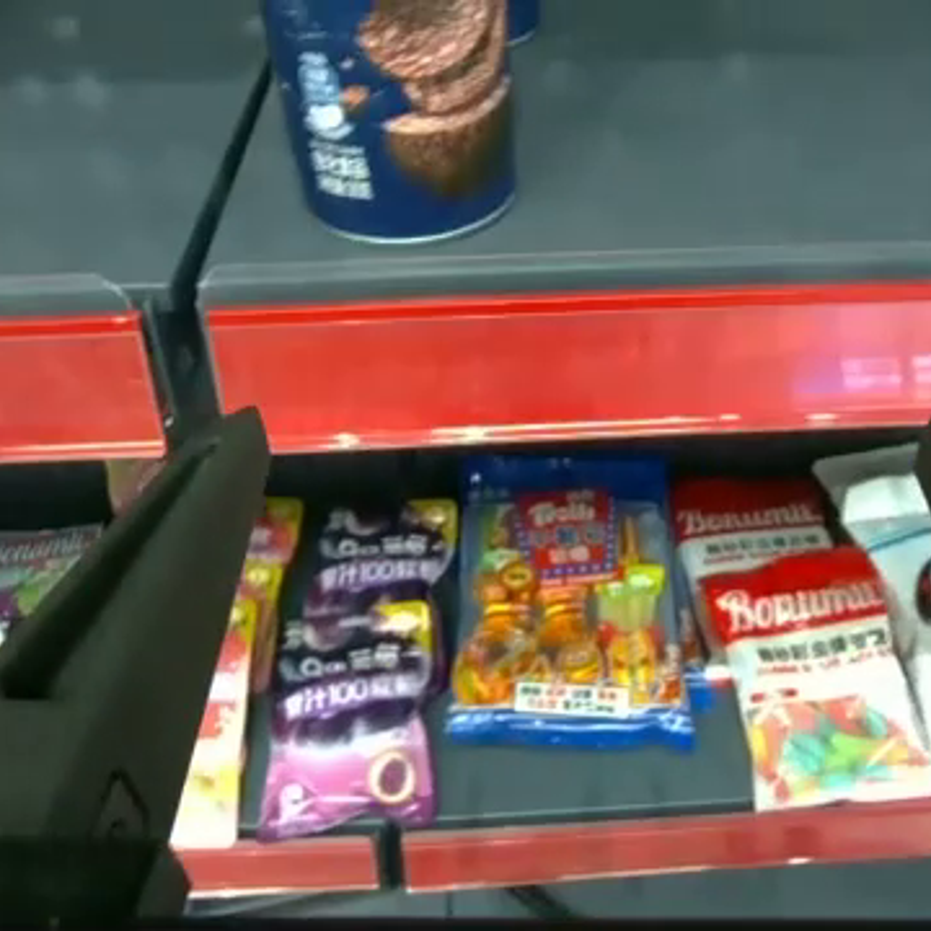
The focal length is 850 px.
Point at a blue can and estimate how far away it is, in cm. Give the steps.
Location: (394, 81)
Endpoints: (285, 121), (510, 121)
Span in the image = 510 - 285 = 225 px
True span ≈ 6.0 cm
Depth = focal length × true span / span in the image = 850 × 6.0 / 225 = 22.7 cm
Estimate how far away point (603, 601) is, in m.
0.601
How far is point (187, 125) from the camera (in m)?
0.287
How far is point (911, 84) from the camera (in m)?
0.302
